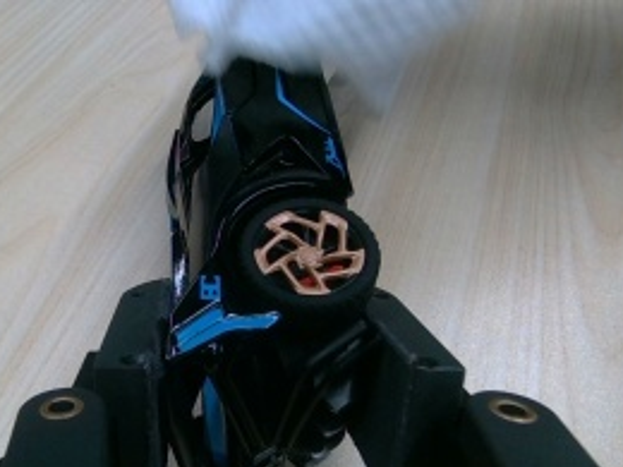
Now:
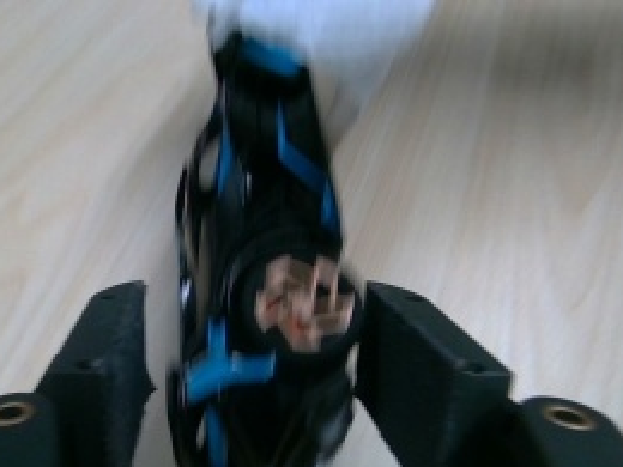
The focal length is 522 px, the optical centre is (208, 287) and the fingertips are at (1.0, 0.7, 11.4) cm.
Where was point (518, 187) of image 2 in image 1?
[543, 214]
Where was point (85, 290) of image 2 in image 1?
[46, 331]
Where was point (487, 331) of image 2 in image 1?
[512, 382]
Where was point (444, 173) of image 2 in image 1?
[457, 196]
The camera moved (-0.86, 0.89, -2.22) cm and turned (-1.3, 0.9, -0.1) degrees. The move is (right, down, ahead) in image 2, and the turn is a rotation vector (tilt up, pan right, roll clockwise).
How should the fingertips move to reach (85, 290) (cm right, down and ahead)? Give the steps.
Same point in image 1: (46, 331)
Lens distortion: small
Corrected for the turn = (46, 331) rotated by (1.3, -0.9, 0.1) degrees = (37, 319)
Disparity in x = 37 - 85 = -48 px
Pixels from centre = 37 - 208 = -171 px
Depth = (focal length * move right - pixels from centre * move ahead) / disparity = (522 * (-0.86) - (-171) * (-2.22)) / (-48) = (-448.92 - 379.62) / (-48) = -828.54 / (-48) = 17.3 cm
Right of the camera = (x - centre x) * depth / focal length = (85 - 208) * 17.3 / 522 = -4.1 cm
Down from the camera = (y - centre y) * depth / focal length = (290 - 287) * 17.3 / 522 = 0.1 cm
Offset = (right, down, depth) - fingertips = (-4.1, 0.1, 17.3) - (1.0, 0.7, 11.4) = (-5.1, -0.6, 5.9) cm
Is that point where the fingertips would close? no
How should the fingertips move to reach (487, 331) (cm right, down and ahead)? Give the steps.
Same point in image 1: (512, 382)
Lens distortion: small
Corrected for the turn = (512, 382) rotated by (1.3, -0.9, 0.1) degrees = (500, 370)
Disparity in y = 370 - 331 = 39 px
Pixels from centre = 370 - 287 = 83 px
Depth = (focal length * move down - pixels from centre * move ahead) / disparity = (522 * 0.89 - 83 * (-2.22)) / 39 = (464.58 - (-184.26)) / 39 = 648.84 / 39 = 16.6 cm
Right of the camera = (x - centre x) * depth / focal length = (487 - 208) * 16.6 / 522 = 8.9 cm
Down from the camera = (y - centre y) * depth / focal length = (331 - 287) * 16.6 / 522 = 1.4 cm
Offset = (right, down, depth) - fingertips = (8.9, 1.4, 16.6) - (1.0, 0.7, 11.4) = (7.9, 0.7, 5.2) cm
Is that point where the fingertips would close? no
